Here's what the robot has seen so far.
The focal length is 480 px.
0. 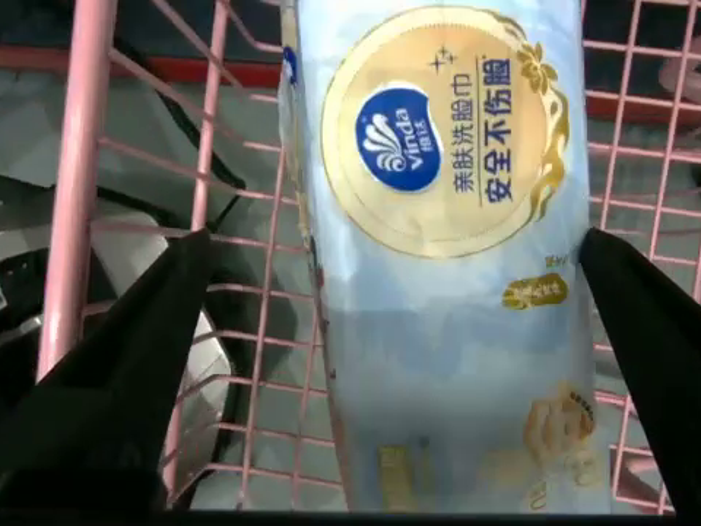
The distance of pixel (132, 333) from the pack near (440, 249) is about 7.0 cm.
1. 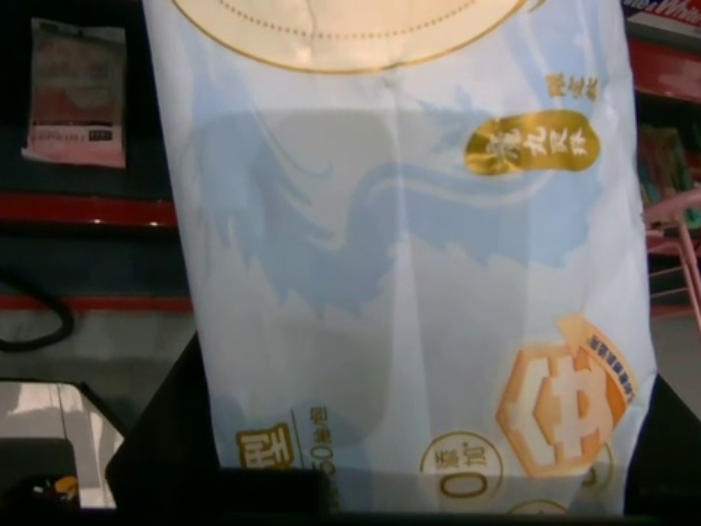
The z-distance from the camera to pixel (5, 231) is 95.1 cm.
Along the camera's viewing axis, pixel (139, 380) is 104.2 cm out.
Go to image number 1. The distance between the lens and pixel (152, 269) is 102.3 cm.
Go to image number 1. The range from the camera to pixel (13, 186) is 62.0 cm.
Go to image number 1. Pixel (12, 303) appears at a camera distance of 97.4 cm.
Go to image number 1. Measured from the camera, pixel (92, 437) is 81.2 cm away.
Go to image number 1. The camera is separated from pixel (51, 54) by 64.7 cm.
